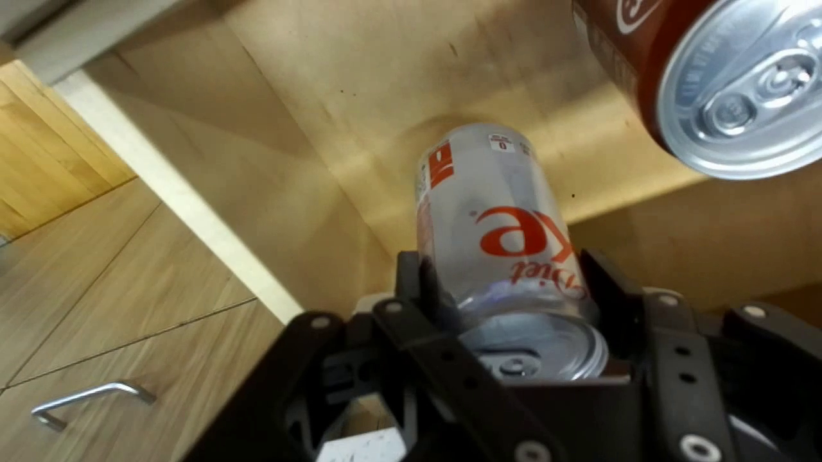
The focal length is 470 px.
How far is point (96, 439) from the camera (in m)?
0.337
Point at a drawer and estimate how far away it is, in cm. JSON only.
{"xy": [189, 364], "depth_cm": 35.8}
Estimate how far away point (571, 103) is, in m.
0.221
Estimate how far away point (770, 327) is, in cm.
11.1
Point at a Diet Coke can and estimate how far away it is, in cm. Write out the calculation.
Position in the image: (492, 230)
Endpoints: (440, 284), (568, 236)
Span in pixels = √((568 − 440)² + (284 − 236)²) = 137 px
Actual span ≈ 4.4 cm
Distance from the camera = focal length × actual span / span in pixels = 470 × 4.4 / 137 = 15.1 cm
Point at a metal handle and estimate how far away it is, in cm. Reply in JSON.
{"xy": [121, 385], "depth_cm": 33.9}
